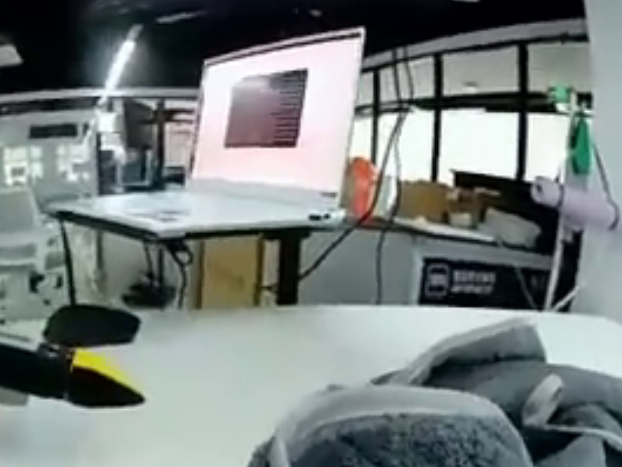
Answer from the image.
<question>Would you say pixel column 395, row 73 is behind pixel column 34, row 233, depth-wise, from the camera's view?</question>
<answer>Yes.</answer>
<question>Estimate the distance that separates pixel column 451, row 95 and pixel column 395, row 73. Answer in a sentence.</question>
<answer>The distance of pixel column 451, row 95 from pixel column 395, row 73 is about 0.85 m.</answer>
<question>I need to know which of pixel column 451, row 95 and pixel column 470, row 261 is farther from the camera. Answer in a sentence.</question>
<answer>For pixel column 451, row 95 versus pixel column 470, row 261, the deeper object is pixel column 451, row 95.</answer>
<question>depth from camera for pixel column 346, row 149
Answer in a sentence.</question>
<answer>The scene depth at pixel column 346, row 149 is 0.60 m.</answer>
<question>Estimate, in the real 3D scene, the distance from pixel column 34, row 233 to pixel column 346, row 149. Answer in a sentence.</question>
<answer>Measured in 3D, the distance from pixel column 34, row 233 to pixel column 346, row 149 is 2.64 m.</answer>
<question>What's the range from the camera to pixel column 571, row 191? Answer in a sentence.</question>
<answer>From the lens, pixel column 571, row 191 is about 2.07 m away.</answer>
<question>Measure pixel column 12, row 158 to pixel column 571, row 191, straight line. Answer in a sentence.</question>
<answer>The distance of pixel column 12, row 158 from pixel column 571, row 191 is about 5.08 m.</answer>
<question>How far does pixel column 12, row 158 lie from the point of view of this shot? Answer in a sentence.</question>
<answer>From where the picture was taken, pixel column 12, row 158 is about 4.69 m away.</answer>
